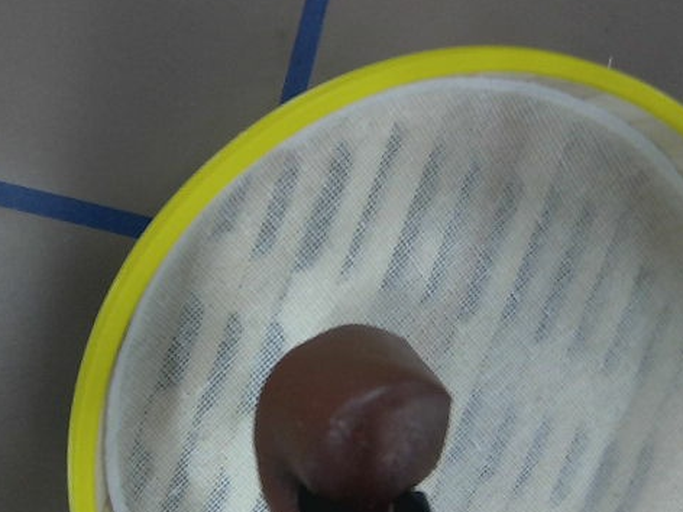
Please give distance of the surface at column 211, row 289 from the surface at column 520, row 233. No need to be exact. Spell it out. ten centimetres
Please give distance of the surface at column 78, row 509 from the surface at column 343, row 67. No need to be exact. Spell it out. twenty centimetres
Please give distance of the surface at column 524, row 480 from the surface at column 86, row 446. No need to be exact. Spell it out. fourteen centimetres
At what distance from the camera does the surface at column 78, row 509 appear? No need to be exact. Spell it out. seventeen centimetres
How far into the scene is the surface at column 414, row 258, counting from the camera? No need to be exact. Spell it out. twenty-one centimetres
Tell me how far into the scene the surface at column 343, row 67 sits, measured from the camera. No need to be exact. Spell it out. twenty-nine centimetres
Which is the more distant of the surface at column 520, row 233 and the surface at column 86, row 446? the surface at column 520, row 233
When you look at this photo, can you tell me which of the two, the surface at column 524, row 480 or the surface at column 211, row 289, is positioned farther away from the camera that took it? the surface at column 524, row 480
